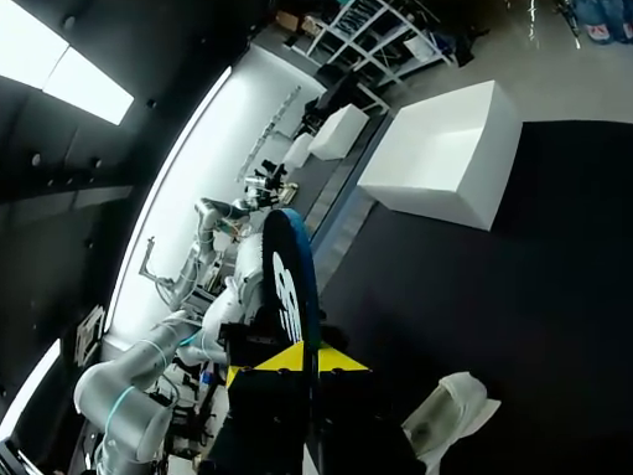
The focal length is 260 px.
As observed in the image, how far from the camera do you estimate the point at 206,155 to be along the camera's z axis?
4146mm

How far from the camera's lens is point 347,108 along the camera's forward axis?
135.7 centimetres

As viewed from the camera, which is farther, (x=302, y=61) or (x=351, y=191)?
(x=302, y=61)

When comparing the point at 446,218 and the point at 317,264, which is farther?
the point at 317,264

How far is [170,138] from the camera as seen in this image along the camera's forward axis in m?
3.857

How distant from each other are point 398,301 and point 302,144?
2.033 meters

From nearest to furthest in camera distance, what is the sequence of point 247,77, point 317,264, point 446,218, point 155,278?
1. point 446,218
2. point 317,264
3. point 155,278
4. point 247,77

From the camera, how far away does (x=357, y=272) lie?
779 mm

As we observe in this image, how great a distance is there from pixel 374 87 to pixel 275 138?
199.0 cm

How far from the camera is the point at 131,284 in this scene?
4.165 meters

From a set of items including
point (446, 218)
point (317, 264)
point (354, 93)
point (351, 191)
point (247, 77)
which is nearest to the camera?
point (446, 218)

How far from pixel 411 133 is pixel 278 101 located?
13.838 ft

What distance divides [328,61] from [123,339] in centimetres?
696.0

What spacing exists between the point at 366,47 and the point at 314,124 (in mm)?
1626

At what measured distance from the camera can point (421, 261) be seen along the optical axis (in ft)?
1.878

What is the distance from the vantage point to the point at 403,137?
2.377ft

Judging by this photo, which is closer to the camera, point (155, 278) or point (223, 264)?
point (155, 278)

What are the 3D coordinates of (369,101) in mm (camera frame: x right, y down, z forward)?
(859, -2197, 3725)

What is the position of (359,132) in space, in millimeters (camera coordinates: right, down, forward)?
(249, -605, 1396)

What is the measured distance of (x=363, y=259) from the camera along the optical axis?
0.786 meters

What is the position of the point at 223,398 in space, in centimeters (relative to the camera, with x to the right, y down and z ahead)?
(-145.2, 251.3, 332.3)

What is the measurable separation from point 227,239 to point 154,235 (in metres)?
1.456

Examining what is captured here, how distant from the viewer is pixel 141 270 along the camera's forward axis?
1758 millimetres
